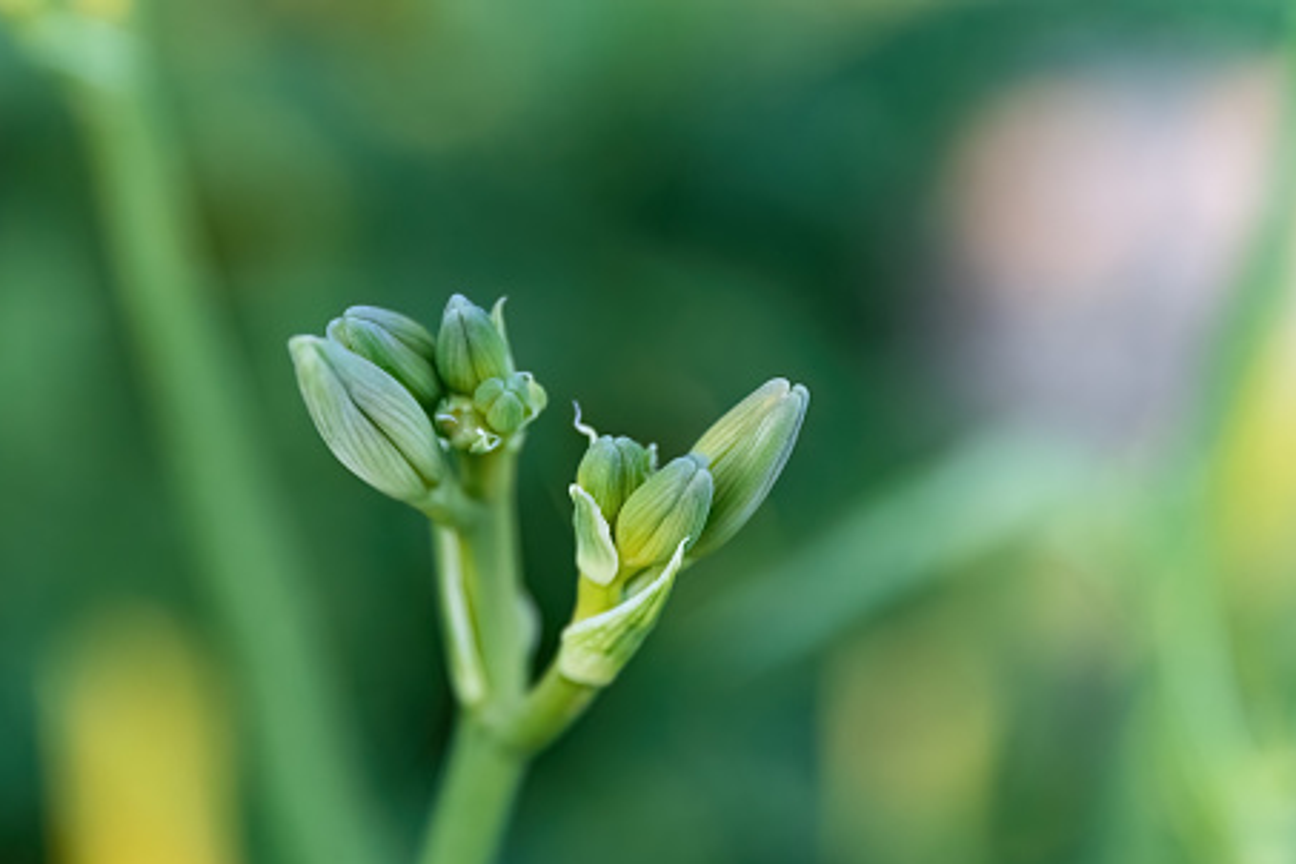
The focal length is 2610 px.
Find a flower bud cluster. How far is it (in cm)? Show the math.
Location: (413, 393)
Opposite edges: (301, 393), (545, 396)
Size in the image = sqrt((545 - 301)**2 + (396 - 393)**2) = 244 px
Real size ~ 2.5 cm
Distance from the camera = focal length * real size / size in the image = 2610 * 2.5 / 244 = 26.7 cm
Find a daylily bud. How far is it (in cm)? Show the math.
Location: (748, 456)
Opposite edges: (696, 556), (785, 381)
Size in the image = sqrt((785 - 696)**2 + (556 - 381)**2) = 196 px
Real size ~ 2.0 cm
Distance from the camera = focal length * real size / size in the image = 2610 * 2.0 / 196 = 26.6 cm
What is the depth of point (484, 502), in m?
0.28
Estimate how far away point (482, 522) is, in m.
0.28
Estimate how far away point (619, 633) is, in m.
0.27
